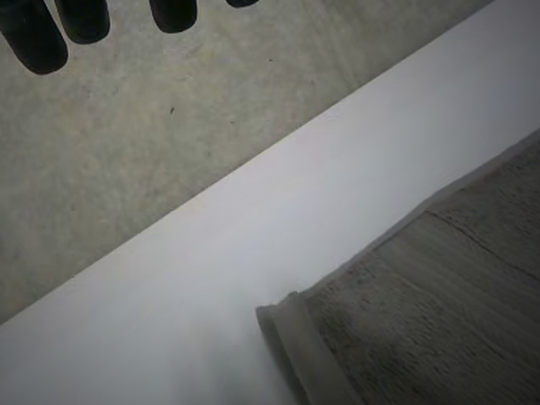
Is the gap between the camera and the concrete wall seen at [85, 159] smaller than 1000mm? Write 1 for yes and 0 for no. 1
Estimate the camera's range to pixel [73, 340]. 453mm.
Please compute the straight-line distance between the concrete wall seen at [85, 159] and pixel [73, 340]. 228mm.
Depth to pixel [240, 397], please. 275mm.
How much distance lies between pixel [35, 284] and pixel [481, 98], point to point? 510mm.
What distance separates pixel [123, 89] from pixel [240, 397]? 421mm.
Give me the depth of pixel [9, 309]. 622mm.
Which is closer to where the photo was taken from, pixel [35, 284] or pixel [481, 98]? Pixel [481, 98].
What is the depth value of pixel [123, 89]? 601mm.
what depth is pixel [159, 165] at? 632mm.
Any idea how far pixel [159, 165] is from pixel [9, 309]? 240mm.
